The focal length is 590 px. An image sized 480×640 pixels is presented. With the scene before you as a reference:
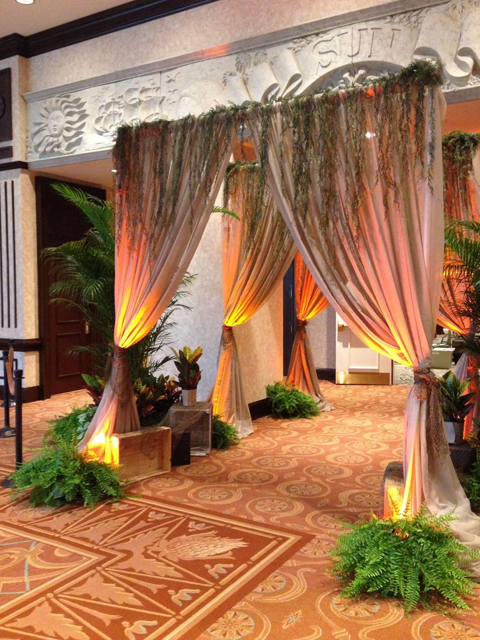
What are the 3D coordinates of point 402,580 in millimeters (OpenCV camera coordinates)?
(723, 1157, 2613)

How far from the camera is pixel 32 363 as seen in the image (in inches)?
284

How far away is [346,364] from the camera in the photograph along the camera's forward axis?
27.9 ft

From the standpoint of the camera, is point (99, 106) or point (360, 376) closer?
point (99, 106)

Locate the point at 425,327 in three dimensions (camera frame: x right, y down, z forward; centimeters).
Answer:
(96, 4, 305)

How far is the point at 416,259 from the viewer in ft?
10.0

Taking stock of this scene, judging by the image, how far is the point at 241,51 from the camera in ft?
17.7

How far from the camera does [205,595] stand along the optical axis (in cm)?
267

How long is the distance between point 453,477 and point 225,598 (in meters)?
1.34

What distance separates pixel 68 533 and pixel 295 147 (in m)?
2.55

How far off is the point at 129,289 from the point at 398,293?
1.93m

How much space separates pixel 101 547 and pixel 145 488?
0.92 m

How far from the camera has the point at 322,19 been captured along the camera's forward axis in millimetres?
4925

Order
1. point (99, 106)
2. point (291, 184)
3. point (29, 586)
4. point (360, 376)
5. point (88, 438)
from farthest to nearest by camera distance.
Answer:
point (360, 376)
point (99, 106)
point (88, 438)
point (291, 184)
point (29, 586)

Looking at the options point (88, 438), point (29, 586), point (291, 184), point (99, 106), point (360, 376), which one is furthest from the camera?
point (360, 376)

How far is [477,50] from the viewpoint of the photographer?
4.30 metres

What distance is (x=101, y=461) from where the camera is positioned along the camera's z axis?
13.6ft

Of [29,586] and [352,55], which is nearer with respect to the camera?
[29,586]

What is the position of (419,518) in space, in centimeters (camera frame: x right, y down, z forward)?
(87, 96, 287)

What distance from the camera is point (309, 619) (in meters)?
2.49

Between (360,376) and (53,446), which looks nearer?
(53,446)

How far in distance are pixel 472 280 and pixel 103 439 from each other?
2681 millimetres

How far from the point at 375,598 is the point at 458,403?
1.48 meters
